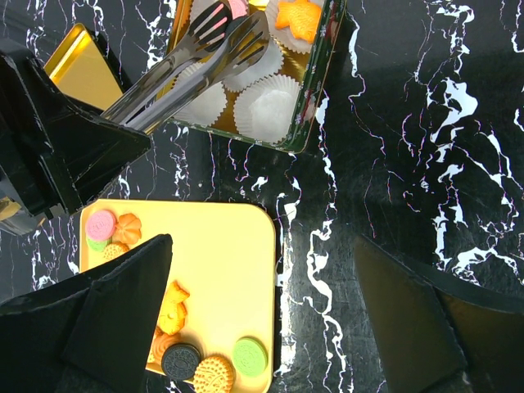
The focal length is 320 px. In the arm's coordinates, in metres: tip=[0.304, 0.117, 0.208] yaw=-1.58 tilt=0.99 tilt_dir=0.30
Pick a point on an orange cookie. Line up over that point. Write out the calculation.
Orange cookie: pixel (214, 374)
Where the gripper would land: (344, 227)
Error right in the picture ≈ -0.149 m
Error up in the picture ≈ -0.170 m
Picture right, in the arm's axes = (cos(yaw), sin(yaw)) = (cos(-1.58), sin(-1.58)) = (-0.009, -1.000)
Picture up, in the arm's axes = (-sin(yaw), cos(yaw)) = (1.000, -0.009)
Move = error right · picture right + error up · picture up = -0.149 · (-0.009, -1.000) + (-0.170) · (1.000, -0.009) = (-0.169, 0.151) m
Target = tip + move = (0.304, 0.117) + (-0.169, 0.151) = (0.135, 0.268) m
Distance to move = √((-0.169)² + 0.151²) = 0.227 m
Lined up already (within 0.02 m)? 0.227 ≥ 0.02, so no
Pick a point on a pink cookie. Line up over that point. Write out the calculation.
Pink cookie: pixel (101, 223)
Where the gripper would land: (344, 227)
Error right in the picture ≈ -0.332 m
Error up in the picture ≈ 0.004 m
Picture right, in the arm's axes = (cos(yaw), sin(yaw)) = (cos(-1.58), sin(-1.58)) = (-0.009, -1.000)
Picture up, in the arm's axes = (-sin(yaw), cos(yaw)) = (1.000, -0.009)
Move = error right · picture right + error up · picture up = -0.332 · (-0.009, -1.000) + 0.004 · (1.000, -0.009) = (0.007, 0.332) m
Target = tip + move = (0.304, 0.117) + (0.007, 0.332) = (0.311, 0.449) m
Distance to move = √(0.007² + 0.332²) = 0.332 m
Lined up already (within 0.02 m)? 0.332 ≥ 0.02, so no
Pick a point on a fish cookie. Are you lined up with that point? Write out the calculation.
Fish cookie: pixel (299, 15)
Where the gripper would land: (344, 227)
Error right in the picture ≈ -0.033 m
Error up in the picture ≈ 0.212 m
Picture right, in the arm's axes = (cos(yaw), sin(yaw)) = (cos(-1.58), sin(-1.58)) = (-0.009, -1.000)
Picture up, in the arm's axes = (-sin(yaw), cos(yaw)) = (1.000, -0.009)
Move = error right · picture right + error up · picture up = -0.033 · (-0.009, -1.000) + 0.212 · (1.000, -0.009) = (0.212, 0.031) m
Target = tip + move = (0.304, 0.117) + (0.212, 0.031) = (0.516, 0.148) m
Distance to move = √(0.212² + 0.031²) = 0.214 m
Lined up (within 0.02 m)? 0.214 ≥ 0.02, so no
